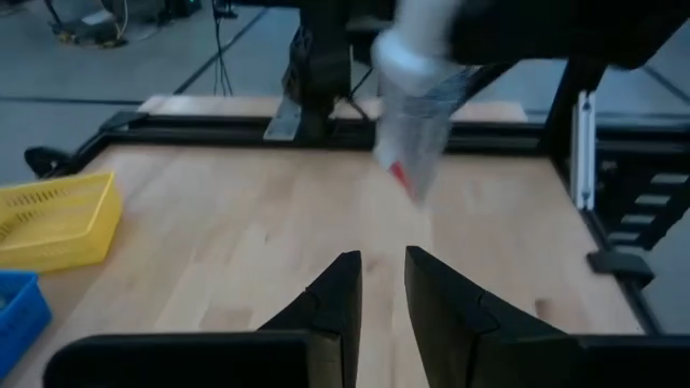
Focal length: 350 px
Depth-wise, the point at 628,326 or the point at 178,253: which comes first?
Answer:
The point at 628,326, it seems.
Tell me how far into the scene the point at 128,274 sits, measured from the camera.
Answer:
It's about 39.1 cm away.
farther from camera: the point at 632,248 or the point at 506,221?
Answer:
The point at 632,248 is further.
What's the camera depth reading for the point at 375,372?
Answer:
Roughly 30.2 cm from the viewpoint.
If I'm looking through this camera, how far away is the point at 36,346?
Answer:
Looks like 33.1 cm.
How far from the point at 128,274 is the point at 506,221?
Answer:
Roughly 44.7 cm.
